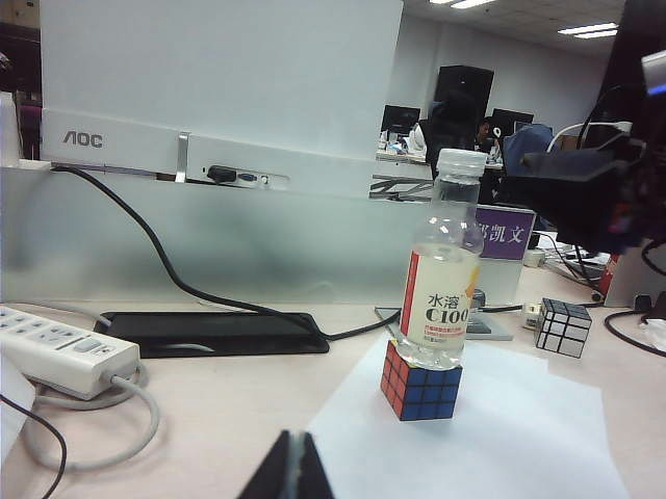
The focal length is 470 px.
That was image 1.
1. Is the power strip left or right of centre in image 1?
left
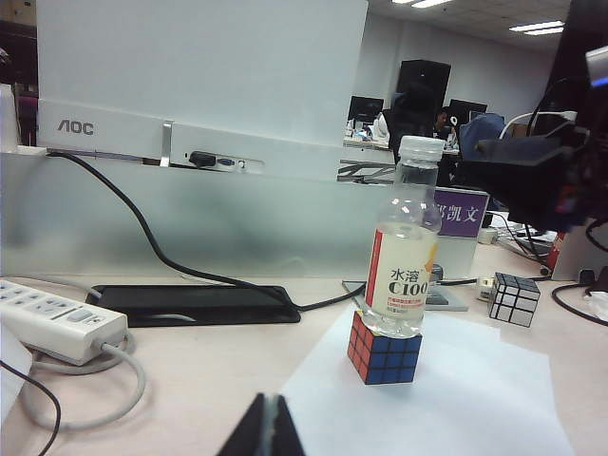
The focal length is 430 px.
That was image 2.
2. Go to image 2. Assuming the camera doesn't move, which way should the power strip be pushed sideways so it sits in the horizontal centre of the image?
right
